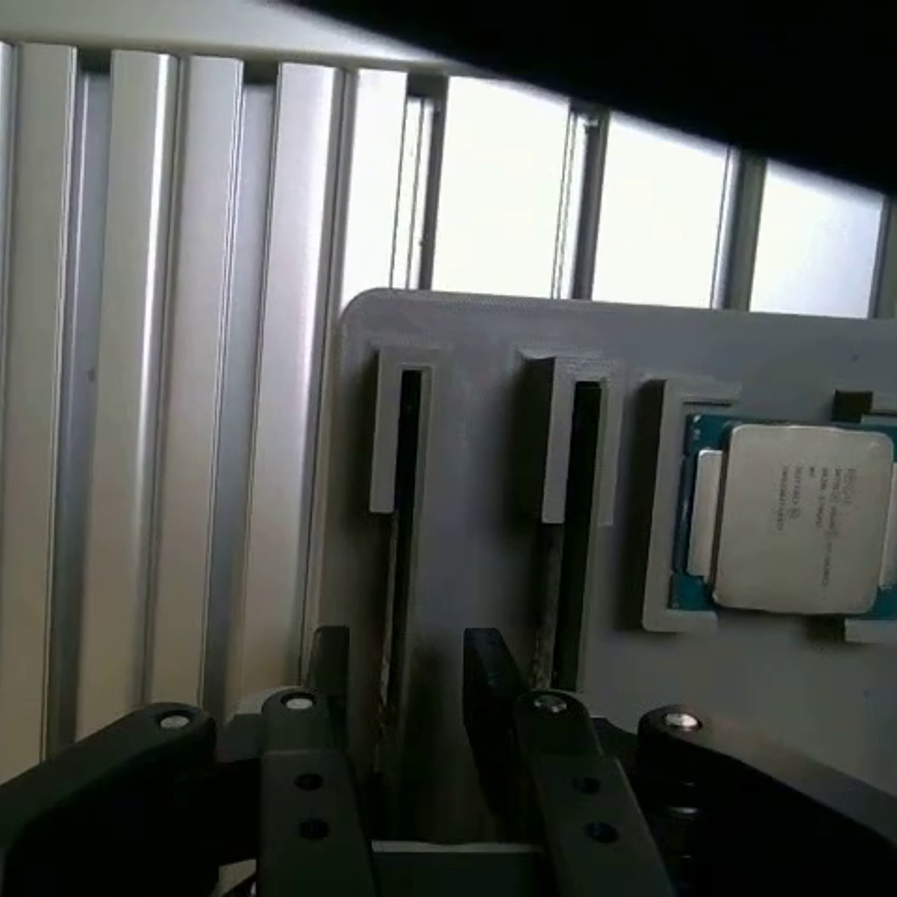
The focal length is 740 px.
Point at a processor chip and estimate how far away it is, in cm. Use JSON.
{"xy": [804, 496], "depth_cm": 16.3}
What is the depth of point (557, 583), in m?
0.168
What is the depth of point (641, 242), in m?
0.181
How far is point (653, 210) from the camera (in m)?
0.181
